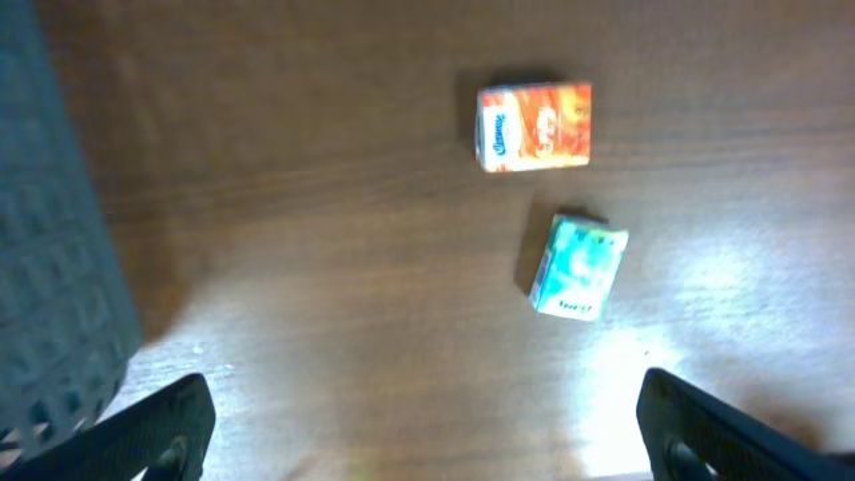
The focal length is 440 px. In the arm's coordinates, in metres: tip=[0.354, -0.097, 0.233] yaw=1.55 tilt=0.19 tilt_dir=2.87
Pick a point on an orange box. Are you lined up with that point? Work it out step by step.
Orange box: at (532, 128)
Going straight down, the gripper lands at: (411, 200)
Error right in the image ~ 0.082 m
Error up in the image ~ 0.055 m
Image right, in the arm's axes = (cos(yaw), sin(yaw)) = (cos(1.55), sin(1.55)) = (0.021, 1.000)
Image up, in the arm's axes = (-sin(yaw), cos(yaw)) = (-1.000, 0.021)
Move = error right * image right + error up * image up = 0.082 * (0.021, 1.000) + 0.055 * (-1.000, 0.021) = (-0.053, 0.083) m
Target = tip + move = (0.354, -0.097) + (-0.053, 0.083) = (0.301, -0.014) m
Distance to move = sqrt((-0.053)**2 + 0.083**2) = 0.098 m
Lined up (within 0.02 m)? 0.098 >= 0.02, so no
